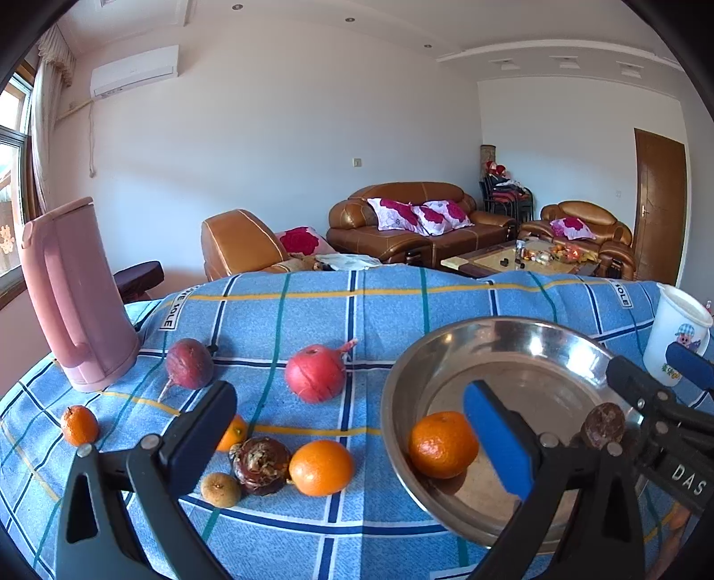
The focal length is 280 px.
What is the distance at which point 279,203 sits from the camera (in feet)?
7.58

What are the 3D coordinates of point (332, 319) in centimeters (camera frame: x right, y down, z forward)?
(-1.8, 1.5, 28.6)

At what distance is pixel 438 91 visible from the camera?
9.089 feet

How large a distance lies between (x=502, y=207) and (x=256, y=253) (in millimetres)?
3464

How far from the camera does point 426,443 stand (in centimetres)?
14.4

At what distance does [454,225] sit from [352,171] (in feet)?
3.88

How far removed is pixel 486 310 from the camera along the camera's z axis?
0.26 metres

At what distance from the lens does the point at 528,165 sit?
9.971 ft

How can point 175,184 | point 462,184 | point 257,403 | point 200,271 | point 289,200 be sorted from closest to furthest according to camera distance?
point 257,403 < point 175,184 < point 200,271 < point 289,200 < point 462,184

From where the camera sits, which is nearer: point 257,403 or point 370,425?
point 370,425

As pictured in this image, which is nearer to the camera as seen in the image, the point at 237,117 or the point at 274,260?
the point at 274,260

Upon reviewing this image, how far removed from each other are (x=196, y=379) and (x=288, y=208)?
2389 millimetres

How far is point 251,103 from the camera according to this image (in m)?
1.82

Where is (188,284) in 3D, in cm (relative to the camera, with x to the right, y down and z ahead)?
(-140.9, -18.2, 210.1)

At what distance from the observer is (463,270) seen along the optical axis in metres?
1.42

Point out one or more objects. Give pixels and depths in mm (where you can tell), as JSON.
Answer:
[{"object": "tall pink jug", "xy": [73, 294]}, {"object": "dark red fruit", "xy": [190, 363], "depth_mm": 223}, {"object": "small tangerine", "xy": [79, 424]}, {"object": "brown withered fruit", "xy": [260, 464], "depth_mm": 143}, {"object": "red pomegranate", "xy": [314, 373], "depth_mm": 203}, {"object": "blue checked cloth", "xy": [383, 308], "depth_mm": 283}]

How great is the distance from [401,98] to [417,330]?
345.0 centimetres

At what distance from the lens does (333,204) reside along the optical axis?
8.500 ft
